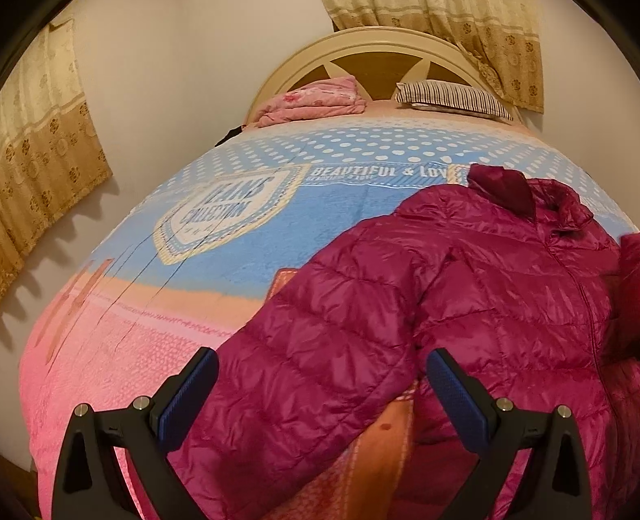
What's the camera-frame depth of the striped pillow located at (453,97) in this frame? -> It's 94.7 centimeters away.
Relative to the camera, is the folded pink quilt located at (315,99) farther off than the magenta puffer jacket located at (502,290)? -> Yep
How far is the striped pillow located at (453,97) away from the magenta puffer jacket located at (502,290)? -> I'd say 126.9 centimeters.
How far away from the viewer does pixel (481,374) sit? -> The depth is 13.4 centimeters.
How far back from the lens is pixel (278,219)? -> It's about 37.5 centimeters away.
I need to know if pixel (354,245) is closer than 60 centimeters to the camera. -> Yep
